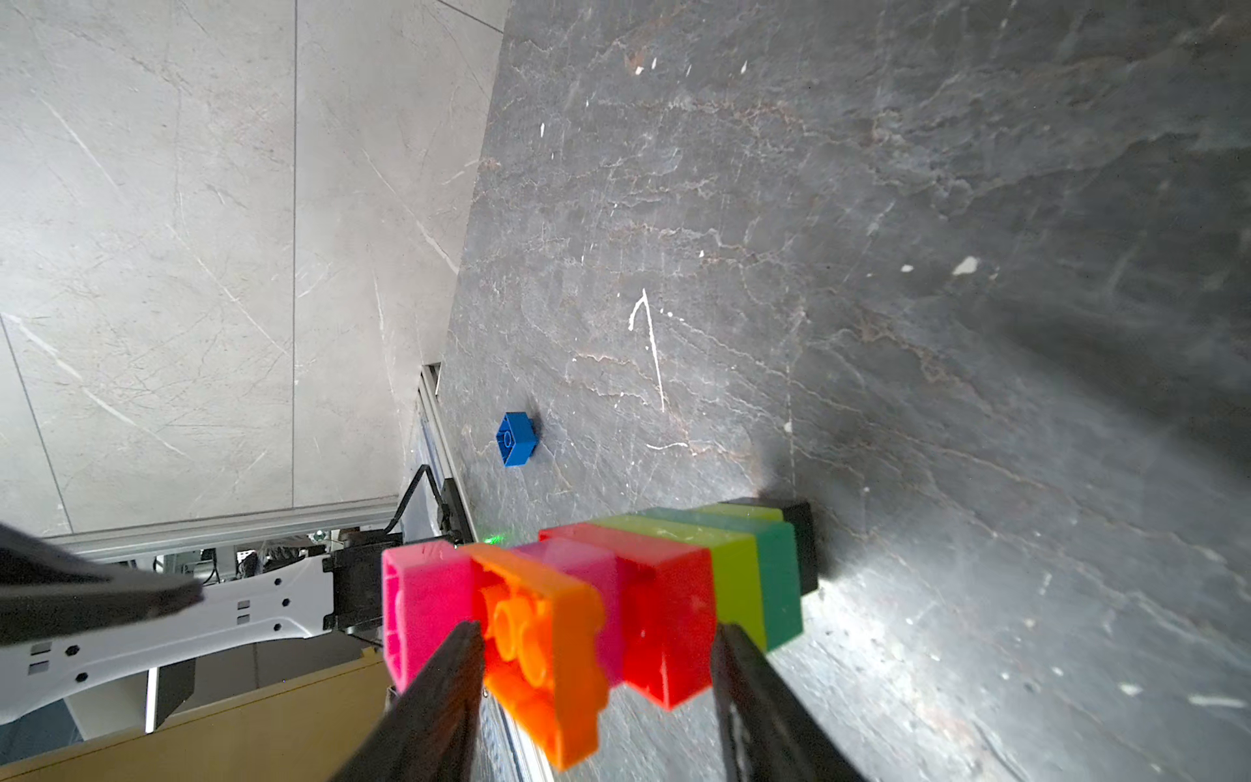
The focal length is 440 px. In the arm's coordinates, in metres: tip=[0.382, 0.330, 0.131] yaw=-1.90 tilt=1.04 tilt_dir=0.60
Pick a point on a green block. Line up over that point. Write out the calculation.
Green block: at (732, 547)
Where the gripper would land: (607, 642)
Error right in the picture ~ -0.007 m (measured in the arm's xy plane; from this camera angle, the point appears right of the landing spot)
Error up in the picture ~ 0.010 m
Picture right, in the arm's axes = (cos(yaw), sin(yaw)) = (cos(-1.90), sin(-1.90)) = (-0.323, -0.946)
Picture up, in the arm's axes = (-sin(yaw), cos(yaw)) = (0.946, -0.323)
Move = error right * picture right + error up * picture up = -0.007 * (-0.323, -0.946) + 0.010 * (0.946, -0.323) = (0.012, 0.003) m
Target = tip + move = (0.382, 0.330) + (0.012, 0.003) = (0.394, 0.333) m
Length of the move = sqrt(0.012**2 + 0.003**2) = 0.012 m
Lined up before the move (within 0.02 m)? 0.012 < 0.02, so yes
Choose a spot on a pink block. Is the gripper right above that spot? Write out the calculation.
Pink block: at (427, 571)
Where the gripper would land: (607, 642)
Error right in the picture ~ -0.054 m
Error up in the picture ~ 0.005 m
Picture right, in the arm's axes = (cos(yaw), sin(yaw)) = (cos(-1.90), sin(-1.90)) = (-0.323, -0.946)
Picture up, in the arm's axes = (-sin(yaw), cos(yaw)) = (0.946, -0.323)
Move = error right * picture right + error up * picture up = -0.054 * (-0.323, -0.946) + 0.005 * (0.946, -0.323) = (0.022, 0.049) m
Target = tip + move = (0.382, 0.330) + (0.022, 0.049) = (0.404, 0.379) m
Length of the move = sqrt(0.022**2 + 0.049**2) = 0.054 m
Lined up (within 0.02 m)? 0.054 >= 0.02, so no
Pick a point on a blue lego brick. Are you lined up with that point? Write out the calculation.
Blue lego brick: at (515, 438)
Where the gripper would land: (607, 642)
Error right in the picture ~ -0.259 m
Error up in the picture ~ 0.036 m
Picture right, in the arm's axes = (cos(yaw), sin(yaw)) = (cos(-1.90), sin(-1.90)) = (-0.323, -0.946)
Picture up, in the arm's axes = (-sin(yaw), cos(yaw)) = (0.946, -0.323)
Move = error right * picture right + error up * picture up = -0.259 * (-0.323, -0.946) + 0.036 * (0.946, -0.323) = (0.118, 0.233) m
Target = tip + move = (0.382, 0.330) + (0.118, 0.233) = (0.500, 0.563) m
Length of the move = sqrt(0.118**2 + 0.233**2) = 0.261 m
Lined up (within 0.02 m)? 0.261 >= 0.02, so no
